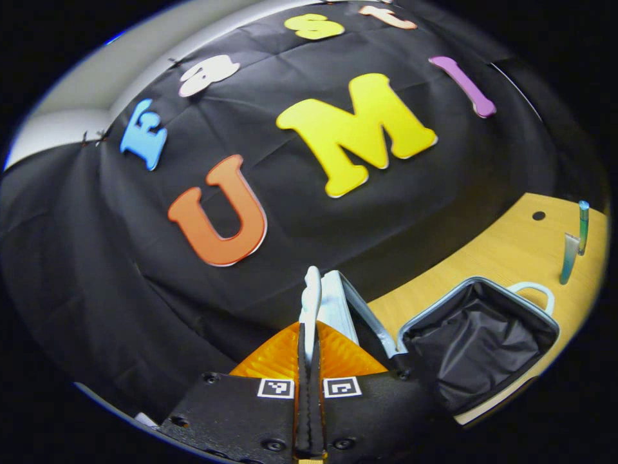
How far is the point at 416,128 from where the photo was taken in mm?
396

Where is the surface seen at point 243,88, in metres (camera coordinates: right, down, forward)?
(-0.173, -0.425, 0.385)

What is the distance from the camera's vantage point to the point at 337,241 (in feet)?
1.680

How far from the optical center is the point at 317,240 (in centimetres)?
51.4

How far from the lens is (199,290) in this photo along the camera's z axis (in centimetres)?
54.6

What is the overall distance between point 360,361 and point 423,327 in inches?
13.71

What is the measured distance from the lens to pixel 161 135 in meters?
0.427

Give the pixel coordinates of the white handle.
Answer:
(311,290)

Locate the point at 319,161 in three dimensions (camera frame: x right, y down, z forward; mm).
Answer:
(25, -187, 449)

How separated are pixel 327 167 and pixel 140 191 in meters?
0.591

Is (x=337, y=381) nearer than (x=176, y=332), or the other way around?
(x=337, y=381)

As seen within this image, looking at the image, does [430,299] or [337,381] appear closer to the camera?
[337,381]

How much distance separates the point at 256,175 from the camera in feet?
1.532

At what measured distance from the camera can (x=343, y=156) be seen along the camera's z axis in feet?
1.438

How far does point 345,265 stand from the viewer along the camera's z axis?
0.530 metres

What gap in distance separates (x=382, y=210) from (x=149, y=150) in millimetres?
719

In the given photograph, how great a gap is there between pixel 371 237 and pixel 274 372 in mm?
469
